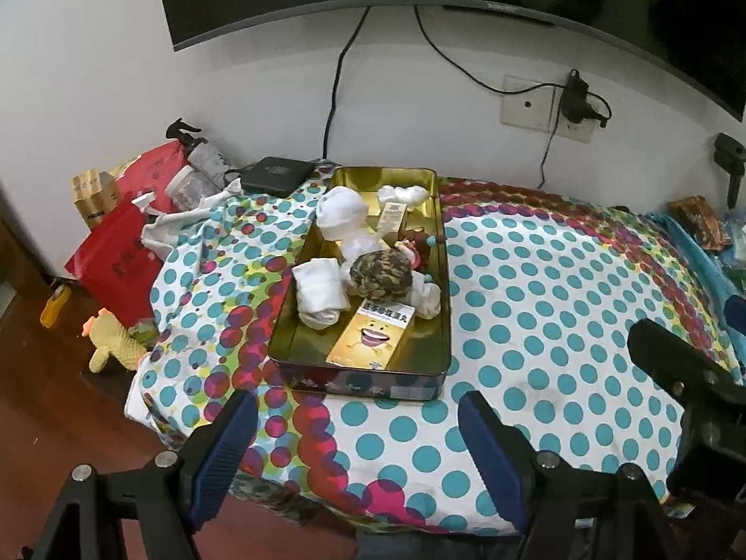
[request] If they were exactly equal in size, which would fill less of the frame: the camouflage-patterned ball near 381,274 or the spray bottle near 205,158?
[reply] the spray bottle
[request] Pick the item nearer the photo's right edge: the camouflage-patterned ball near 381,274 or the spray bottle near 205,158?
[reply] the camouflage-patterned ball
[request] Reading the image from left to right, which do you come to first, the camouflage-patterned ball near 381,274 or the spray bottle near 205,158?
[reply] the spray bottle
